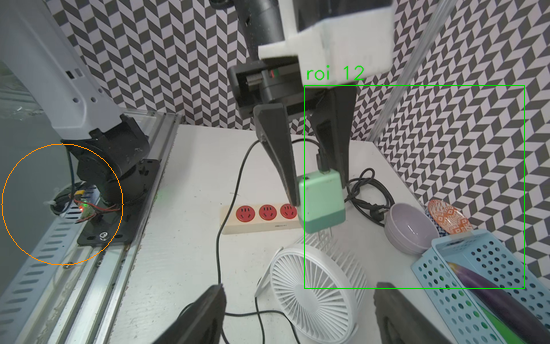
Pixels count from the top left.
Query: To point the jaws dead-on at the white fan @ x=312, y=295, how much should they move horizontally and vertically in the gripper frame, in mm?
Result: right: 28 mm, down: 142 mm
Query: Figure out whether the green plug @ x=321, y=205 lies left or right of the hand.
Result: right
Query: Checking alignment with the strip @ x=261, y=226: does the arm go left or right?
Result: left
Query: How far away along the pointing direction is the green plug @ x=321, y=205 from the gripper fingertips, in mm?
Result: 71 mm
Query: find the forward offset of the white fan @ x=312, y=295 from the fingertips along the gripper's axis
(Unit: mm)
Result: 93 mm
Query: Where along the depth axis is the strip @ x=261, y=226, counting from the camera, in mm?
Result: 388 mm
